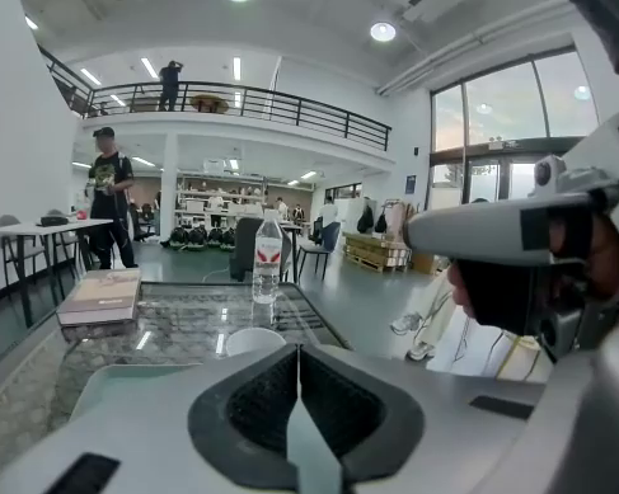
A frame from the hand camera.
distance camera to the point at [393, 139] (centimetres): 457
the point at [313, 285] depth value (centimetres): 237
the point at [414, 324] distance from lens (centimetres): 125
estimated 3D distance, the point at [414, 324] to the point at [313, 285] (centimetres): 133
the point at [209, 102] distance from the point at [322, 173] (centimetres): 346
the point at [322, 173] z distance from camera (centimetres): 546
